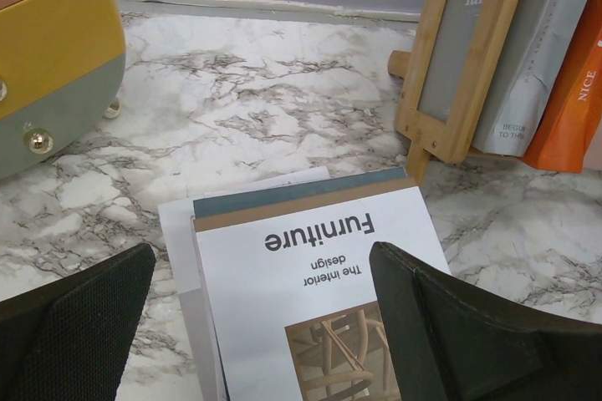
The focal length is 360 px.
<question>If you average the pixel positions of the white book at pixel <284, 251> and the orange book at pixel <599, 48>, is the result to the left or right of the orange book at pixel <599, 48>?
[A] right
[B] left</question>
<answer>[B]</answer>
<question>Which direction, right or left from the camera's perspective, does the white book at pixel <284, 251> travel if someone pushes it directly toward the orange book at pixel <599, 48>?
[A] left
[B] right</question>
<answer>[B]</answer>
